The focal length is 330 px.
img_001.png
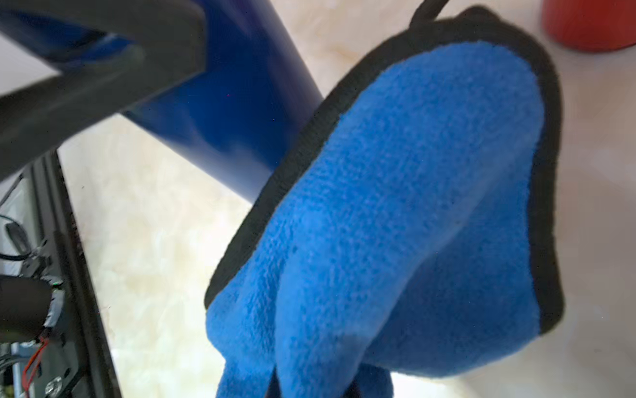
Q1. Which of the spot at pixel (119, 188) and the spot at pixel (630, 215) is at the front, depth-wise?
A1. spot at pixel (630, 215)

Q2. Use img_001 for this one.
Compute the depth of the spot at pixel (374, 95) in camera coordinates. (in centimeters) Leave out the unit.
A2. 8.2

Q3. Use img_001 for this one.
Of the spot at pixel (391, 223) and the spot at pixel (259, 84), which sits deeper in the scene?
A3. spot at pixel (259, 84)

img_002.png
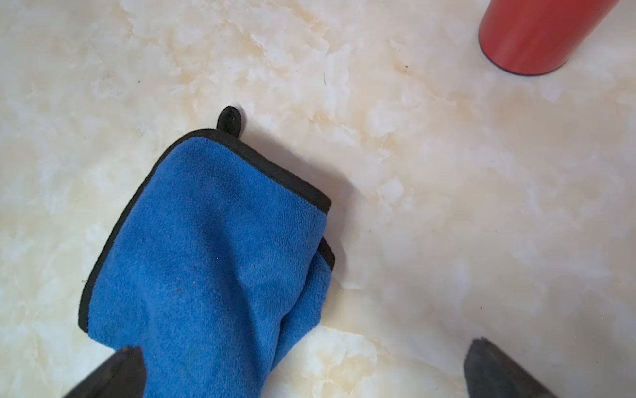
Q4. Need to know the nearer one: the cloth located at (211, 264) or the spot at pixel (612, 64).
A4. cloth located at (211, 264)

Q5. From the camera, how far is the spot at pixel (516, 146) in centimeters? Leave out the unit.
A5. 26.1

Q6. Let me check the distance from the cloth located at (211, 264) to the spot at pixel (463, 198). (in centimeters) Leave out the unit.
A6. 18.5

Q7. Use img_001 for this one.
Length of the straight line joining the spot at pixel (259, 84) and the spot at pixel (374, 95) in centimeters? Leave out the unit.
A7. 4.8

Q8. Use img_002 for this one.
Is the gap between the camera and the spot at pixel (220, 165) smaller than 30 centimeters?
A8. yes

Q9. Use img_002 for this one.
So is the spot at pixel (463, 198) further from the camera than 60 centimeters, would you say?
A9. no

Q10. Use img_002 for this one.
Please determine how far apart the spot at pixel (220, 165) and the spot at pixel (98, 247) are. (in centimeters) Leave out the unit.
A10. 13.0

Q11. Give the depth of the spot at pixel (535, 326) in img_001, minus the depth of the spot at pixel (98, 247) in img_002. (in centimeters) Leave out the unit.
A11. -13.5

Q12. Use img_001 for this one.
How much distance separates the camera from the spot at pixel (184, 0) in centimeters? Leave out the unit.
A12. 7.2

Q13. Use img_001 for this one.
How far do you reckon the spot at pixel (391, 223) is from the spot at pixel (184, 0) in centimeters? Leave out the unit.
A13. 6.8

